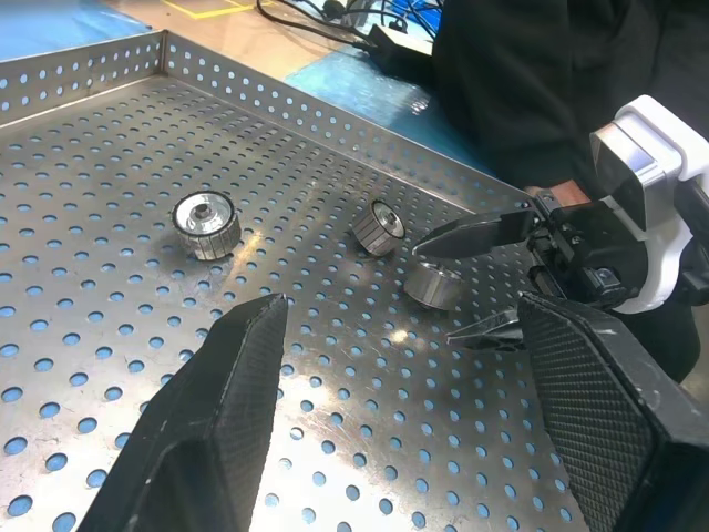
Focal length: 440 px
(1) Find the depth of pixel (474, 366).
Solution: Approximately 252mm.
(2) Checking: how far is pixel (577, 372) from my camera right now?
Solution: Approximately 77mm.
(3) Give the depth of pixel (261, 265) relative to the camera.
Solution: Approximately 254mm.
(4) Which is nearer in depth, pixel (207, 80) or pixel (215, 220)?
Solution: Pixel (215, 220).
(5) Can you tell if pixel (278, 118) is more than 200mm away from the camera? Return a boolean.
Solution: True
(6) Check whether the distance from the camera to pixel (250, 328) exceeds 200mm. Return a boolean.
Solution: False
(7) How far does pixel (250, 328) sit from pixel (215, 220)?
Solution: Approximately 164mm.
